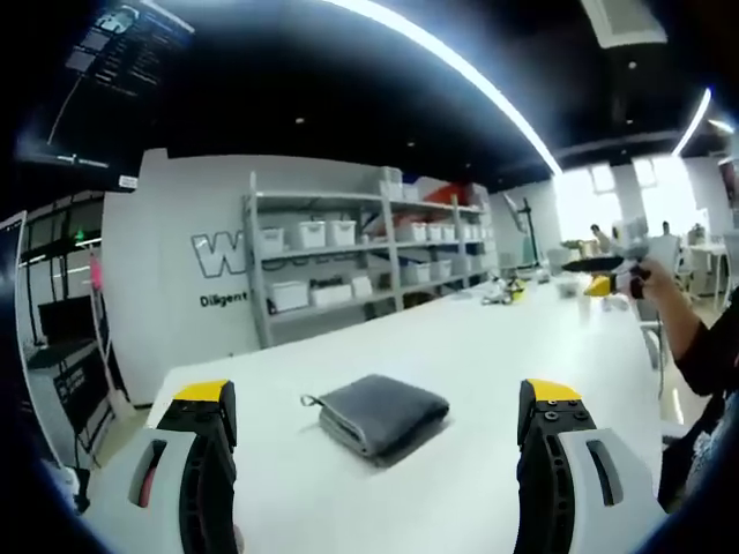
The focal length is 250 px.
the folded grey towel at pixel (381, 411) distance to camera = 346 mm
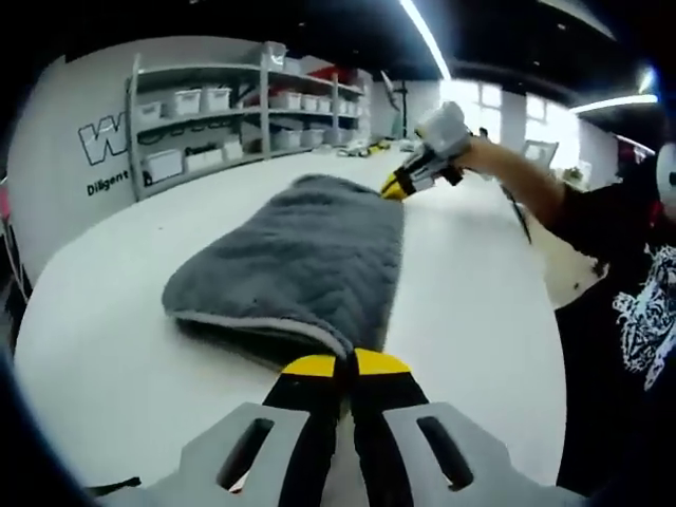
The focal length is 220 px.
point (340, 273) distance to camera = 175 mm
